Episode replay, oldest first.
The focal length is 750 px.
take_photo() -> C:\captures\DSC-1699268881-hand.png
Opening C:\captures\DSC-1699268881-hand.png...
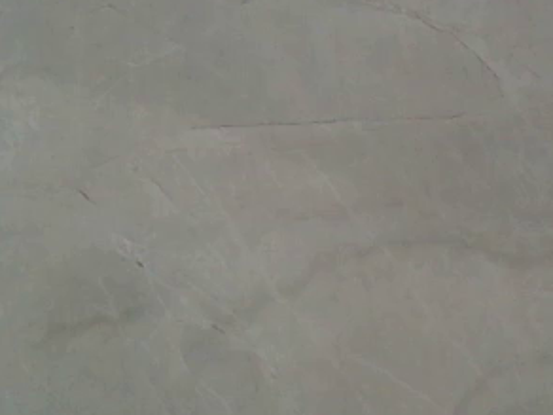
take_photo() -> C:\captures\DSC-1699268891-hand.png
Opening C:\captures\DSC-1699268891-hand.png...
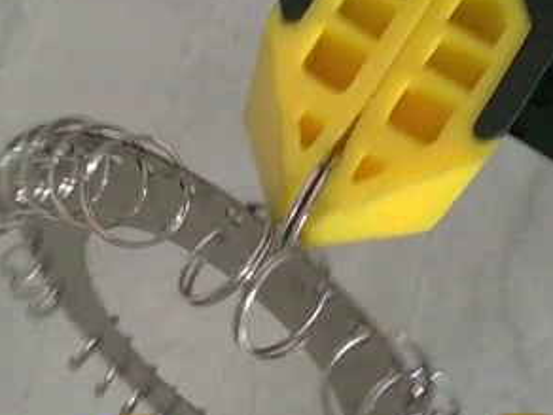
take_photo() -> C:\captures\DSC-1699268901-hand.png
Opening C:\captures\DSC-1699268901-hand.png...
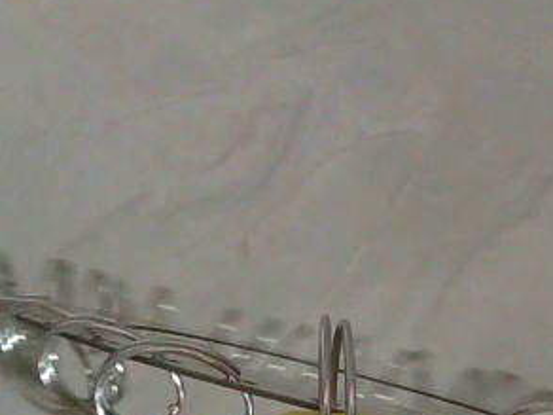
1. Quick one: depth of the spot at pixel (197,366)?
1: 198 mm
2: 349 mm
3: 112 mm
2
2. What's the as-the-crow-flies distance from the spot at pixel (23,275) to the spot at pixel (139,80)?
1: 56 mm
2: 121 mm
2
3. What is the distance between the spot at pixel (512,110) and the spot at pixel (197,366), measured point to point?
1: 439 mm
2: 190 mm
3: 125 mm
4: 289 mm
2
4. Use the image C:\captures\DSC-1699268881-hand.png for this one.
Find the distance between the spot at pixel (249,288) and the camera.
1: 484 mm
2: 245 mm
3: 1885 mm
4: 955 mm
2
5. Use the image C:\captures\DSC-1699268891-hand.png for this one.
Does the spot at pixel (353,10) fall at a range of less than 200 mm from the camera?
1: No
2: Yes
2
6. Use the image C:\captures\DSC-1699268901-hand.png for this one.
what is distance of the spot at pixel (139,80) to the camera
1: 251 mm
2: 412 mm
2
